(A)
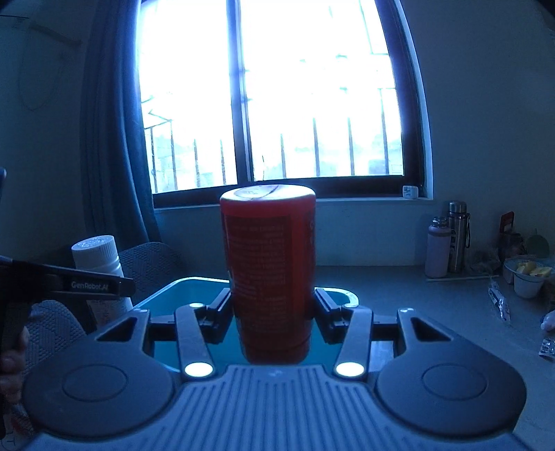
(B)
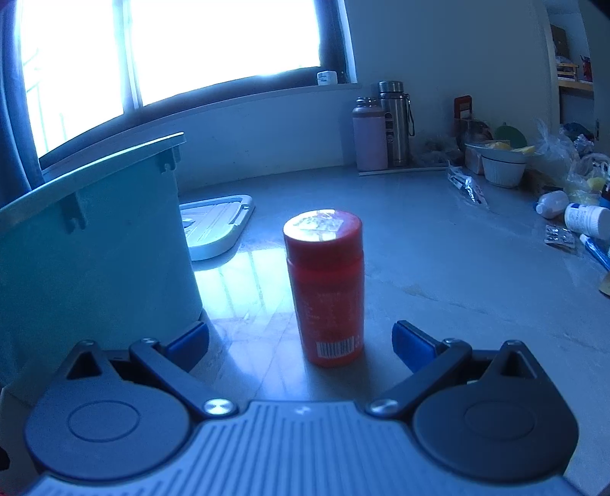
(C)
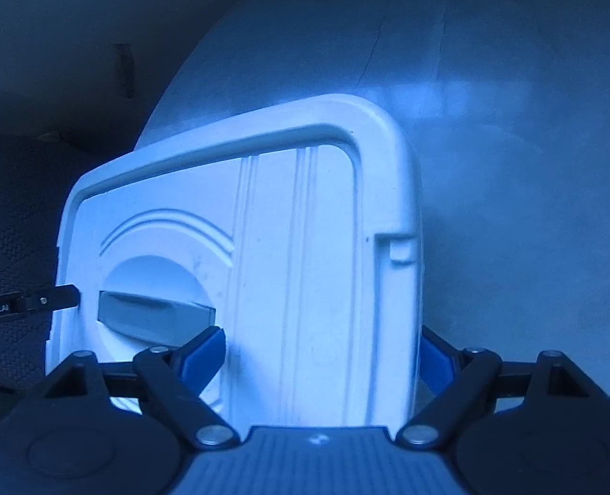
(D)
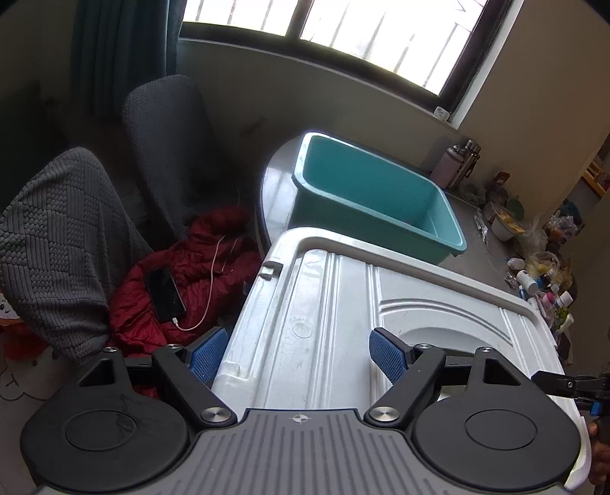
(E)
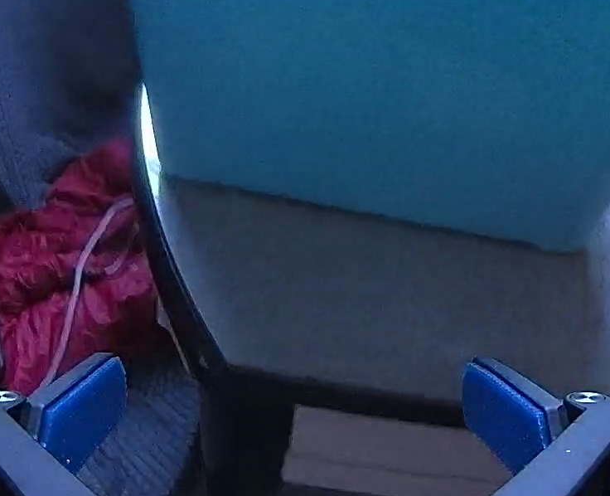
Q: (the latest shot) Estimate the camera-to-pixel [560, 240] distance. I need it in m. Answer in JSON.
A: {"result_m": 0.348}
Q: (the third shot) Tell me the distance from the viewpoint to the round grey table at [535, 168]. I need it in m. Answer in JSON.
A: {"result_m": 0.170}
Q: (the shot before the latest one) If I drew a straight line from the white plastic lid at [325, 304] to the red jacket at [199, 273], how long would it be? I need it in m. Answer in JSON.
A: {"result_m": 0.668}
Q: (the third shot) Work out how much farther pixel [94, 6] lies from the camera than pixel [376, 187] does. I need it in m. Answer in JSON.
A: {"result_m": 0.226}
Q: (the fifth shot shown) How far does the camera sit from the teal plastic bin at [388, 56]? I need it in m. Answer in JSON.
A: {"result_m": 0.282}
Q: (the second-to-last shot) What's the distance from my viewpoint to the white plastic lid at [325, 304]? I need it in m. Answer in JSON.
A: {"result_m": 0.175}
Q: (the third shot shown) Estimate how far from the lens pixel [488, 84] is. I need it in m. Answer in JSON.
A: {"result_m": 0.188}
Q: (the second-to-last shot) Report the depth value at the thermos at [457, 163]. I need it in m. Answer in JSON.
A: {"result_m": 0.969}
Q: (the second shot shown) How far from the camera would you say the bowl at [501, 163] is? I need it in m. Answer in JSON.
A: {"result_m": 0.474}
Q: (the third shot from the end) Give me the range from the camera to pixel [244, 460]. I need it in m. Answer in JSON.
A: {"result_m": 0.049}
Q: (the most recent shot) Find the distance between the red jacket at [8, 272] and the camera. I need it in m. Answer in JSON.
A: {"result_m": 0.663}
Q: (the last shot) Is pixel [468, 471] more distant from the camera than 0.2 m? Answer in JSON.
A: {"result": true}
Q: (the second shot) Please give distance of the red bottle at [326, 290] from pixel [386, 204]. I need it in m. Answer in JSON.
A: {"result_m": 0.356}
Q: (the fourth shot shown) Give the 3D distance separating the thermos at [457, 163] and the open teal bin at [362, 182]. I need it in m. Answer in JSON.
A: {"result_m": 0.645}
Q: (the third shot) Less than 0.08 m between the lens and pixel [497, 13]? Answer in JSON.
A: {"result": false}
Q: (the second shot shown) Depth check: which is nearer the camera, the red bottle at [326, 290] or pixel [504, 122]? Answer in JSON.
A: {"result": "red bottle at [326, 290]"}
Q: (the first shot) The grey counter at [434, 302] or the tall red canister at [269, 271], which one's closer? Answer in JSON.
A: {"result": "tall red canister"}
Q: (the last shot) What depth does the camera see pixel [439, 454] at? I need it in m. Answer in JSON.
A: {"result_m": 0.328}
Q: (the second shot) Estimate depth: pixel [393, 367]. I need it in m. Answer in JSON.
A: {"result_m": 0.193}
